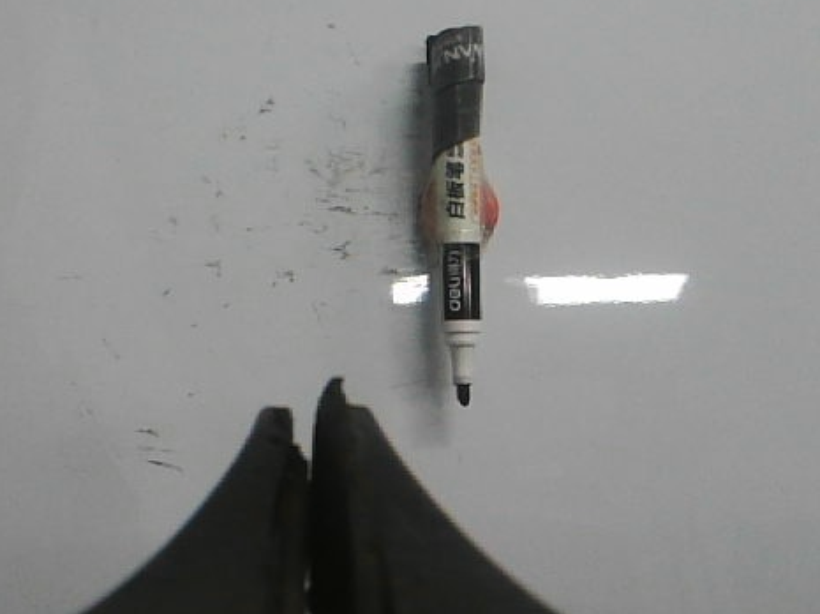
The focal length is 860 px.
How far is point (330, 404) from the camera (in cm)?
11.7
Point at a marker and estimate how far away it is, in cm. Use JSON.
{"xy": [457, 221], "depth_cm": 31.3}
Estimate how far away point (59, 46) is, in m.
0.345
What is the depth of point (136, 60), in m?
0.345
